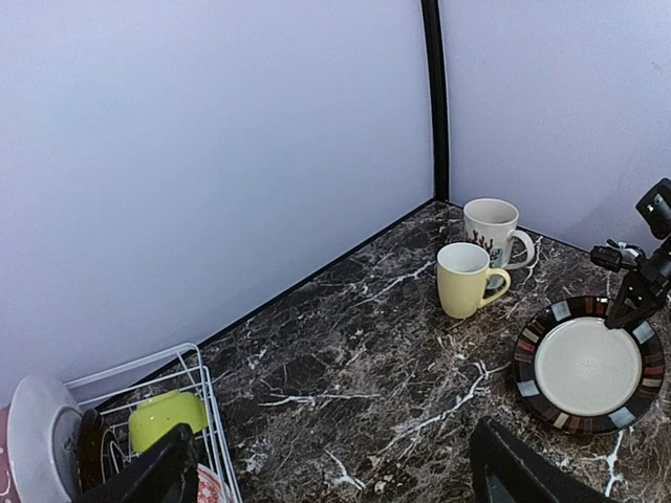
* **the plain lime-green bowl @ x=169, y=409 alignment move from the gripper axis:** left: 17.5 centimeters, down: 20.8 centimeters
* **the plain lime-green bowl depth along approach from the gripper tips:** 18.0 centimeters
